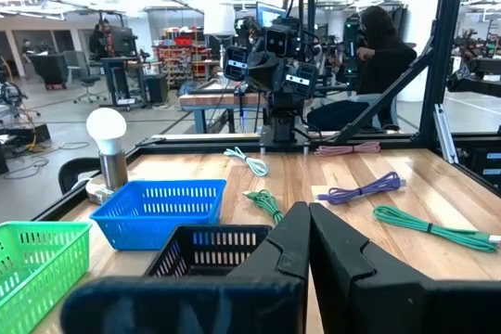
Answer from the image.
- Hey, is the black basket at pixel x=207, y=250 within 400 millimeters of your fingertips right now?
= Yes.
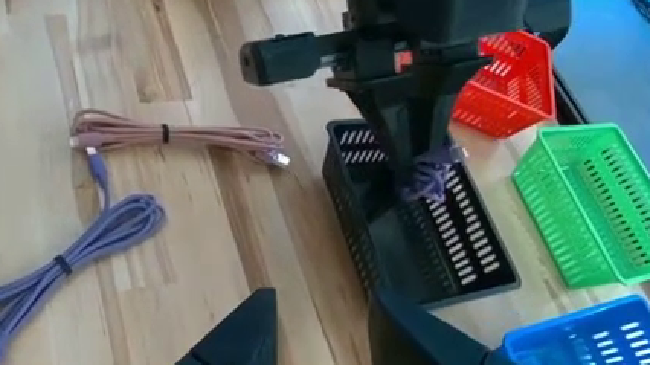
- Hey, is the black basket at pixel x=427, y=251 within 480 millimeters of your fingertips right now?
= Yes.
